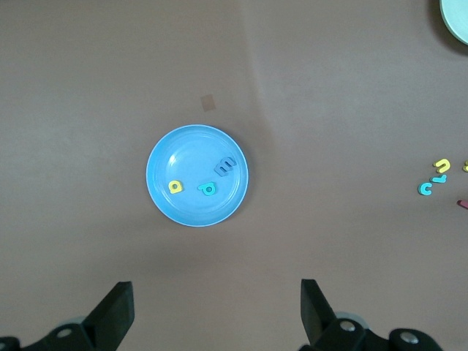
How far to go forward till I'm level with the blue plate @ (197,171)? Answer: 40.7 cm
How far left or right of the fingertips is the blue plate @ (197,171)? Answer: left: 6.7 cm
